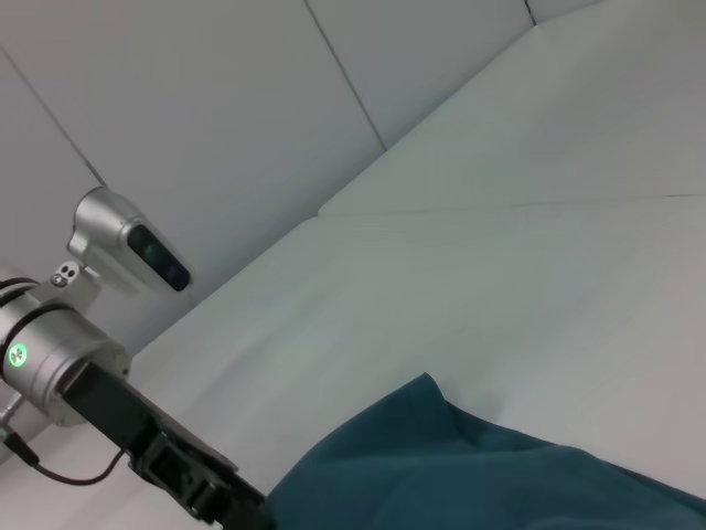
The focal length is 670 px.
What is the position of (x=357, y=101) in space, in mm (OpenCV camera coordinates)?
(-2, -263, 1056)

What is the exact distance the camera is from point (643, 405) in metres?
0.364

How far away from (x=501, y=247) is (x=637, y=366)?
225 mm

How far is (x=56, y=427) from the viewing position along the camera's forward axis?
31.53 inches

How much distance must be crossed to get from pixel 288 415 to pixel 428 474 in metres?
0.197

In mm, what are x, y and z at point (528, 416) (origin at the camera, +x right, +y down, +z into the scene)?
(102, 89, 402)

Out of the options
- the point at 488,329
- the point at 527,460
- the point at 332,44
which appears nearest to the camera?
the point at 527,460

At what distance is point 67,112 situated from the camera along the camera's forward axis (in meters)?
0.845

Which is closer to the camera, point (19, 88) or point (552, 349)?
point (552, 349)

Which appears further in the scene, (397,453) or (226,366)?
(226,366)

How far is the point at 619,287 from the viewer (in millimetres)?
464

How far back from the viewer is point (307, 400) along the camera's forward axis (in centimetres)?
55.1

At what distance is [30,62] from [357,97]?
462 mm

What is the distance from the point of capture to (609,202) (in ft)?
1.868

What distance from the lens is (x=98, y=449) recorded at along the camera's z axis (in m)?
0.685

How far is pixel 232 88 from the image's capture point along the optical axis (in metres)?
0.946

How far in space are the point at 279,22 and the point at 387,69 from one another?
0.641ft

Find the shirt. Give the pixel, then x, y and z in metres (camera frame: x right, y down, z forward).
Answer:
(484,474), at (0.066, 0.109, 0.354)
